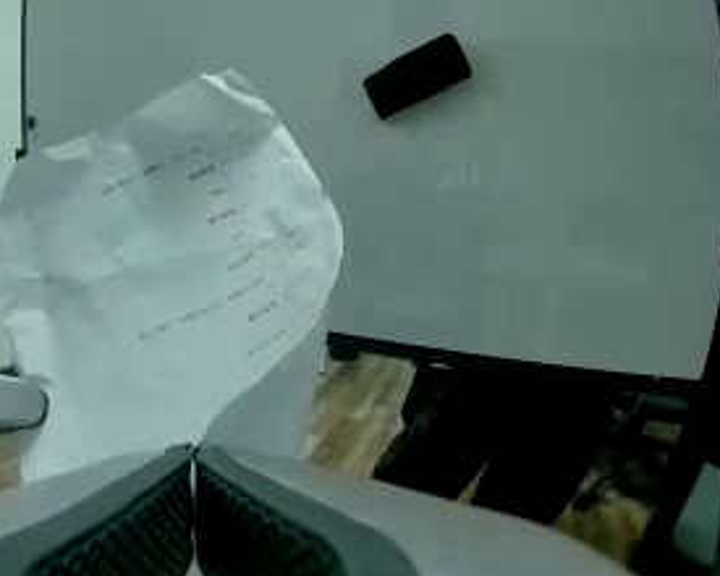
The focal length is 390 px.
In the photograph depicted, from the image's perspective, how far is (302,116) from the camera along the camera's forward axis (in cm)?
49.9

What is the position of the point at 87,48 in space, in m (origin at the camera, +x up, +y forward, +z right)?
(0.481, 0.558, -0.495)

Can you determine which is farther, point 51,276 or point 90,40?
point 90,40

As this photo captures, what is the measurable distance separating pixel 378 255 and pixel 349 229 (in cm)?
5.0

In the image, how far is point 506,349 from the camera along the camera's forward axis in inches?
20.47

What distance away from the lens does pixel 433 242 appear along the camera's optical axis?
0.506 metres

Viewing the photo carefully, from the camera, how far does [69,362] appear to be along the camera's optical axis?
0.171m

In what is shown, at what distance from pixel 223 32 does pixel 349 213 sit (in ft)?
1.076

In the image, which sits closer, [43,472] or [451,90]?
[43,472]

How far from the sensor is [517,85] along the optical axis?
0.438m

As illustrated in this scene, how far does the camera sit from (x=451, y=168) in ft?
1.562

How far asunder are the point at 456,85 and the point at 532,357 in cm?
33.0

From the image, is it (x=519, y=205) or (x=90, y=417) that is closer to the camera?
(x=90, y=417)

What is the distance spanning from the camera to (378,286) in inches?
21.18

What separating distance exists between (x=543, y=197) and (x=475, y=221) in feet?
0.265

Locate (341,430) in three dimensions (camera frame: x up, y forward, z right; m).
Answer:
(-0.694, 1.960, -0.063)

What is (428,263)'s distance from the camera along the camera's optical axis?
0.514m

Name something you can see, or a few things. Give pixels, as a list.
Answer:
- paper (171, 260)
